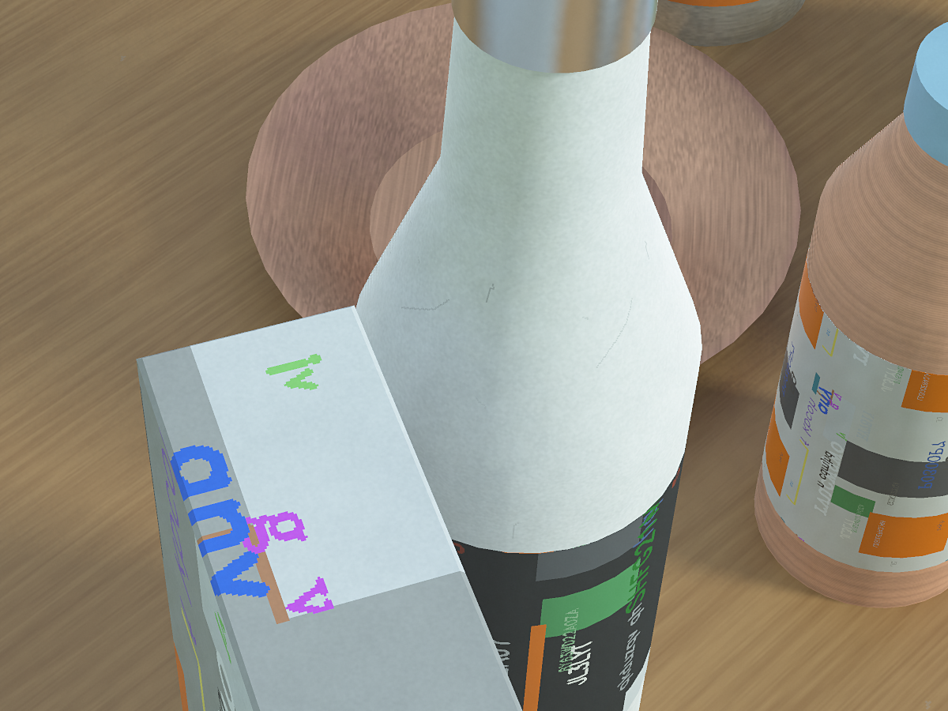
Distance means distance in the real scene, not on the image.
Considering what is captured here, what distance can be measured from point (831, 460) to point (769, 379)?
0.08 m

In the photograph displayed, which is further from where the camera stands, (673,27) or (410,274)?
(673,27)

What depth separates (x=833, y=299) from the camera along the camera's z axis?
45.9cm

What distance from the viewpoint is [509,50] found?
1.052 ft

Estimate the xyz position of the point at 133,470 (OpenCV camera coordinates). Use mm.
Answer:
(-81, 27, 539)

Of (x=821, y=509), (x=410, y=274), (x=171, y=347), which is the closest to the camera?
(x=410, y=274)

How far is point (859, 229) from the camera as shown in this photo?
17.61 inches

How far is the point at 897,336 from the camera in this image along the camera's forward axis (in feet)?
1.48

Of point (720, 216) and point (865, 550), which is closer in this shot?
point (865, 550)

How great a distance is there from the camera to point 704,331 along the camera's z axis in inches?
21.68

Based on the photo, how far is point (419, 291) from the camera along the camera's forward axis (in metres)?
0.36

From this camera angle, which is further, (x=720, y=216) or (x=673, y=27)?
(x=673, y=27)

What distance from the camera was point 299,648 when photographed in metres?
0.31

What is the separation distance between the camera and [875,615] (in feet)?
1.71

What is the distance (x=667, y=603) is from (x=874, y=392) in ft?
0.27

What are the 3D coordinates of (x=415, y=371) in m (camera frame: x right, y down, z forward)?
(-0.010, 0.003, 0.370)

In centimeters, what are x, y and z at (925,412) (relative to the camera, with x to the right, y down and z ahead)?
(9.2, 1.2, 46.4)

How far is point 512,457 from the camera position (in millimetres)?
370

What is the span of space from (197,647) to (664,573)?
0.18m

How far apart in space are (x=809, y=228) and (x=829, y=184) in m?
0.13

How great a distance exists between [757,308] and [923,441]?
90 millimetres

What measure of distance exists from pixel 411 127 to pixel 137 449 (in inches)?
4.76

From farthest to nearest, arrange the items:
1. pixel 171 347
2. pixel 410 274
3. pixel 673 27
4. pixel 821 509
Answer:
pixel 673 27
pixel 171 347
pixel 821 509
pixel 410 274
